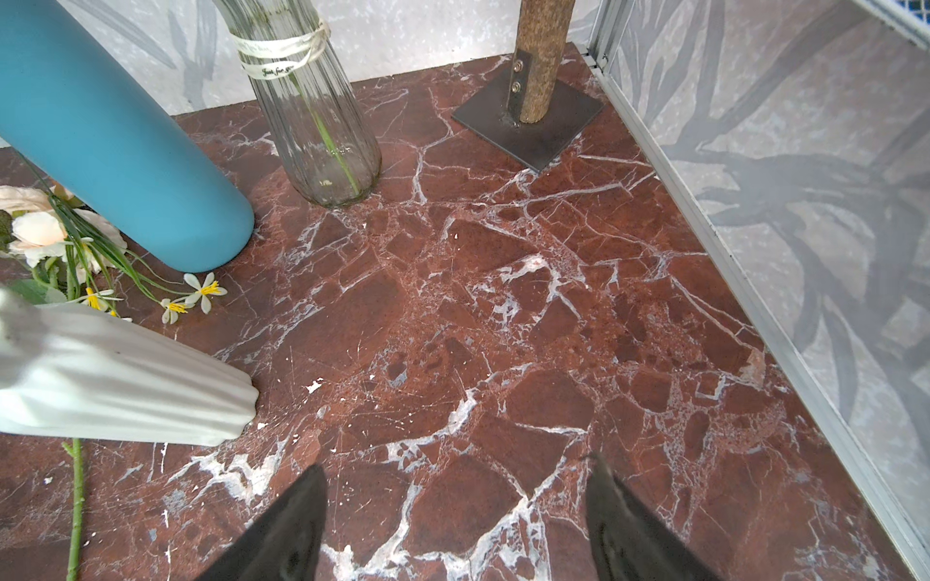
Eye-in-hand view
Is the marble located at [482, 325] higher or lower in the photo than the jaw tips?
higher
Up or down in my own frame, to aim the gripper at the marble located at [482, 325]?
down
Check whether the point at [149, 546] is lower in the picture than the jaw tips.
yes
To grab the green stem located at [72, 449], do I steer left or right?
left
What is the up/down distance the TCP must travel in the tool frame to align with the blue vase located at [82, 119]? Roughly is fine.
up: 9 cm
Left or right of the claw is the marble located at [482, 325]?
right
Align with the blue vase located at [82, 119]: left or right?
left
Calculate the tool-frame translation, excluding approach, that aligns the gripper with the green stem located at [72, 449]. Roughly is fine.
left: 32 cm, down: 14 cm
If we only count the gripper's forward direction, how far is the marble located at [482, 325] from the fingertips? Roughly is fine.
21 cm
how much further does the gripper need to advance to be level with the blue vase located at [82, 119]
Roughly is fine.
17 cm
